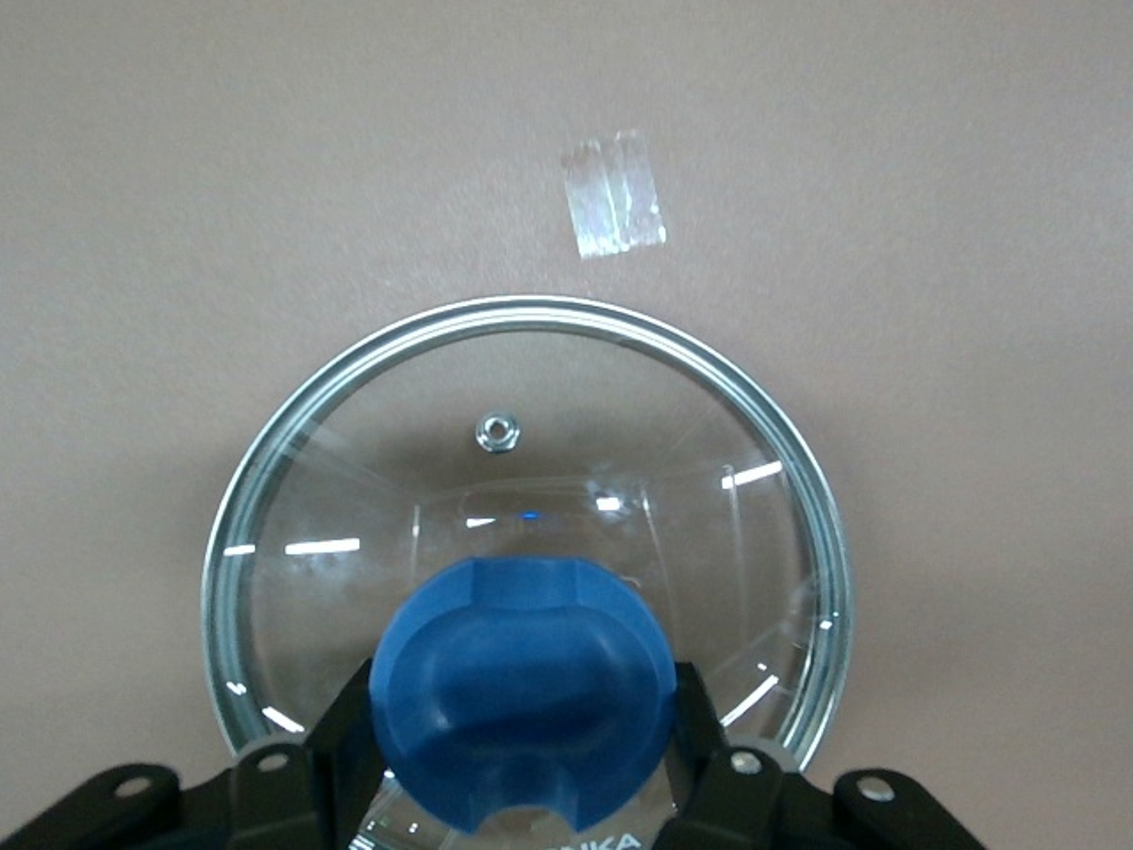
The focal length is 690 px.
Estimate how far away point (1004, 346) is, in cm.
19.2
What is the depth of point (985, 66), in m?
0.185
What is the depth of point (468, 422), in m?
0.175
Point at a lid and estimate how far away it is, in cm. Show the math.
Location: (521, 425)
Edge pixels: (219, 517), (843, 536)
Size in pixels = √((843 - 219)² + (536 - 517)²) = 624 px
Actual size ≈ 16.3 cm
Depth = focal length × actual size / size in pixels = 690 × 16.3 / 624 = 18.0 cm
